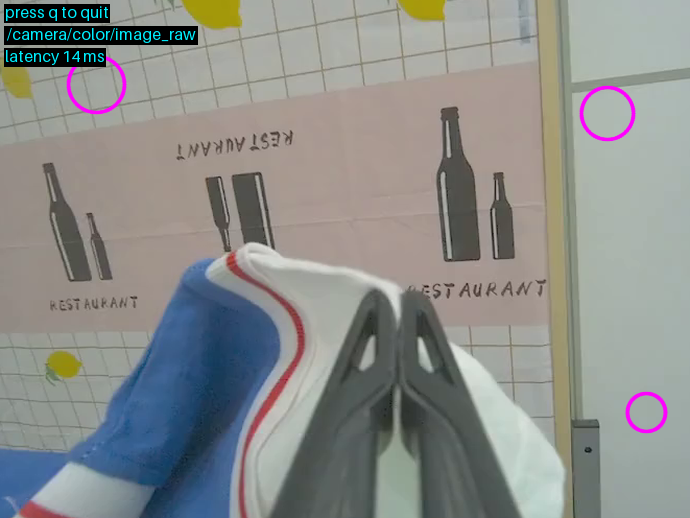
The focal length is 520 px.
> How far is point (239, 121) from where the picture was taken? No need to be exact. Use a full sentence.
Point (239, 121) sits 68 centimetres from the camera.
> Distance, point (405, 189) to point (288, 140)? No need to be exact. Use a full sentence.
A string stretched from point (405, 189) to point (288, 140) would measure 16 centimetres.
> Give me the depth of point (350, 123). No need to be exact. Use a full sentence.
Point (350, 123) appears at a camera distance of 64 centimetres.
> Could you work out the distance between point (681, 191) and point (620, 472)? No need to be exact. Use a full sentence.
The estimated distance from point (620, 472) to point (681, 191) is 47 centimetres.
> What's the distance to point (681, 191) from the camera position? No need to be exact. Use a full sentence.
Point (681, 191) sits 69 centimetres from the camera.
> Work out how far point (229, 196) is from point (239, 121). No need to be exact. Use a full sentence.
In the real scene, point (229, 196) and point (239, 121) are separated by 10 centimetres, point to point.
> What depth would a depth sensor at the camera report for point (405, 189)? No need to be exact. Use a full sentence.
The camera sees point (405, 189) at a depth of 64 centimetres.
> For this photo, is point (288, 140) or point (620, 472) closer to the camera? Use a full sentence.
Of point (288, 140) and point (620, 472), the camera is closer to point (288, 140).
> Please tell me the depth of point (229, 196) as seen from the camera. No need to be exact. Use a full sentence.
Relative to the camera, point (229, 196) sits at a depth of 72 centimetres.
